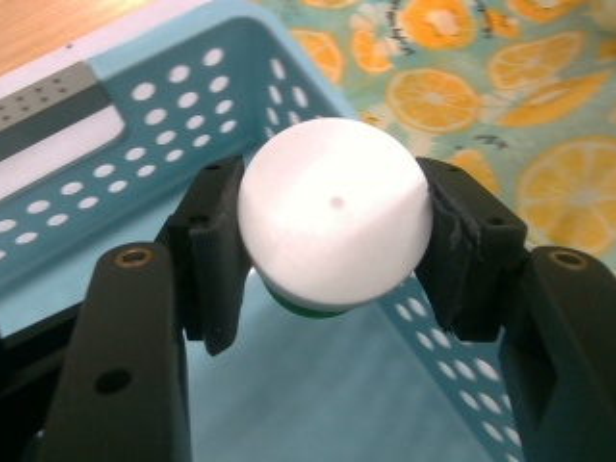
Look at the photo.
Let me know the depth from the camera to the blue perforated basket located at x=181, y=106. Its depth is about 17 cm.
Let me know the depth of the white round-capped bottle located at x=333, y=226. Its depth is about 8 cm.
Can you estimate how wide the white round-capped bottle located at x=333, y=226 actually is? My estimate is 4 cm.
